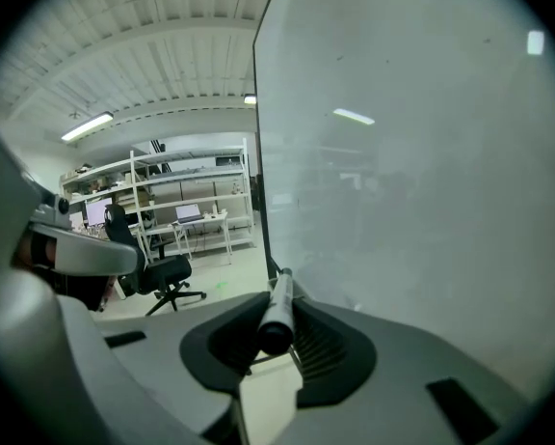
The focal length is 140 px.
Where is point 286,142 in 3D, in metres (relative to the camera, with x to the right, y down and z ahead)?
(0.018, -0.165, 0.276)

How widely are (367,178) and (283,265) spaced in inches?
14.16

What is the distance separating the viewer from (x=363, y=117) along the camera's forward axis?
0.109 meters

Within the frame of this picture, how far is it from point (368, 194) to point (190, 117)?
12.018 ft

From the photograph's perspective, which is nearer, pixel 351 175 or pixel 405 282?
pixel 405 282

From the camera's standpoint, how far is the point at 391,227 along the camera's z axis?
109 mm

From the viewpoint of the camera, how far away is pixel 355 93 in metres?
0.107

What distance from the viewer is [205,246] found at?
2.611 metres

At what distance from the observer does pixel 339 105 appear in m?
0.131

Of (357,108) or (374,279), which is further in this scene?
(374,279)

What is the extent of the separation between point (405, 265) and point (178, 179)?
3.056 meters

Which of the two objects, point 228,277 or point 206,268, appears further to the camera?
point 206,268

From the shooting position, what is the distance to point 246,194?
259.6cm

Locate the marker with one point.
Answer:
(276, 312)

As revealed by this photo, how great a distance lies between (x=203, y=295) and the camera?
5.013 feet

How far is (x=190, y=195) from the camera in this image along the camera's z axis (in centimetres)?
367.7

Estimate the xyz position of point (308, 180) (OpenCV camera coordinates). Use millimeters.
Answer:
(51, -68, 228)

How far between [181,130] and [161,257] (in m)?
2.655
